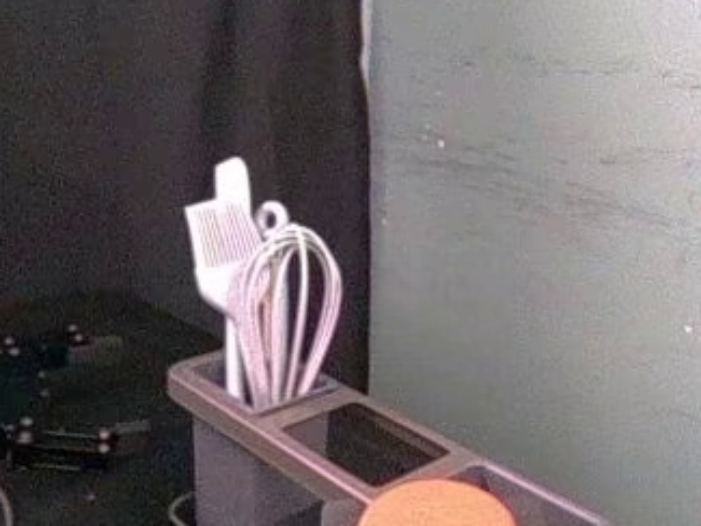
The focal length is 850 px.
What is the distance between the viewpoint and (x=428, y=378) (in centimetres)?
108.8

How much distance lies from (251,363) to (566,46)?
57.8cm

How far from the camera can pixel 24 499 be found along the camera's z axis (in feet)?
1.950

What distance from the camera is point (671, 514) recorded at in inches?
34.70

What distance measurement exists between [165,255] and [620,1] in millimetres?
581

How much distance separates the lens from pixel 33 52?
0.863m

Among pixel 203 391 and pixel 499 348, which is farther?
pixel 499 348

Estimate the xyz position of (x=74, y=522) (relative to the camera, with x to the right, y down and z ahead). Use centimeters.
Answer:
(-18.2, 17.1, 57.3)

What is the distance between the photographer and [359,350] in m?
1.141

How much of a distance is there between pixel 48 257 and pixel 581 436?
618 mm

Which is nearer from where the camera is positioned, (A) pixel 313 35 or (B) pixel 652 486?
(B) pixel 652 486

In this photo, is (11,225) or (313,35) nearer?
(11,225)

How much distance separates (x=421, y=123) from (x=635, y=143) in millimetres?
273

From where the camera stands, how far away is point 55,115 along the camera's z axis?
89.5 cm

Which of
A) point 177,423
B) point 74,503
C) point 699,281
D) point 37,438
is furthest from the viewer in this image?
point 699,281

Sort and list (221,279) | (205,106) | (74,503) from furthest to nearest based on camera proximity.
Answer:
(205,106), (74,503), (221,279)

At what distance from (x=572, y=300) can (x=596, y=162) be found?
0.504ft

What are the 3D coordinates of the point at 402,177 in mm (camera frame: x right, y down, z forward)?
(64, -106, 1049)

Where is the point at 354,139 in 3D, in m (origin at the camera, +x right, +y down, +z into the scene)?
(0.006, -0.154, 1.043)

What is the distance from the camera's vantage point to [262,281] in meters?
0.411

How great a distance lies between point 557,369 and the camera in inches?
37.15

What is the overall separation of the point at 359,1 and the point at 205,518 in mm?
725

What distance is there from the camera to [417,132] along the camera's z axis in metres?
1.016
